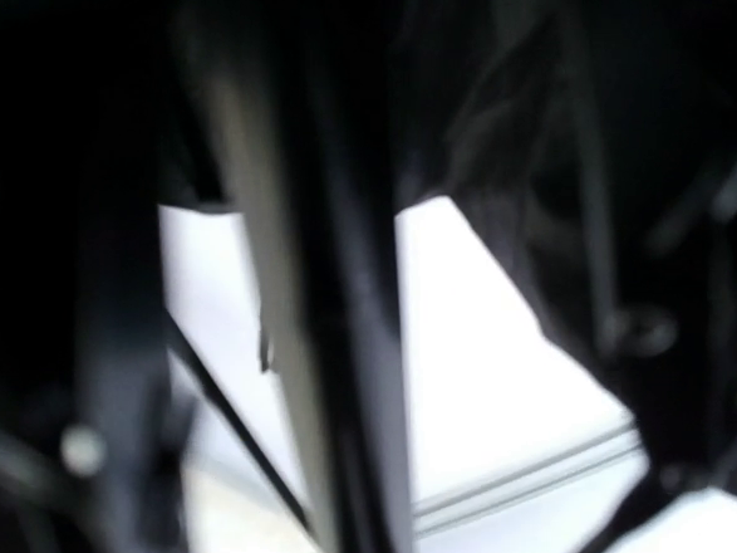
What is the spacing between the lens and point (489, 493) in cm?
62.6

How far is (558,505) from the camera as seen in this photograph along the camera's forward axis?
610 mm

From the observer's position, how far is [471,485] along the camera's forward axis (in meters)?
0.63

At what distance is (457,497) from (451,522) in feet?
0.12

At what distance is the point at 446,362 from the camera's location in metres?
0.52

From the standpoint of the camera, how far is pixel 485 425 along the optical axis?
1.864ft

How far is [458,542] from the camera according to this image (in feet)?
2.16

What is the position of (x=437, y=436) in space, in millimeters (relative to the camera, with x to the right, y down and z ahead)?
(64, 148, 582)

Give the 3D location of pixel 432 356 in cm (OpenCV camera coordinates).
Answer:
(5.2, 6.5, 51.5)

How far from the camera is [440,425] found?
572mm

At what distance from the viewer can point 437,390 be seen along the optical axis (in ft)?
1.77

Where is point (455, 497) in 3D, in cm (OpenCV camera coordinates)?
(8.9, 22.7, 63.8)

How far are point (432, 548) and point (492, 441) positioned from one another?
0.17 m

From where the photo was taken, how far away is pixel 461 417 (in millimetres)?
564

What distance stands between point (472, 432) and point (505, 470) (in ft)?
0.23

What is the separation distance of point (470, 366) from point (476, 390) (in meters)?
0.03
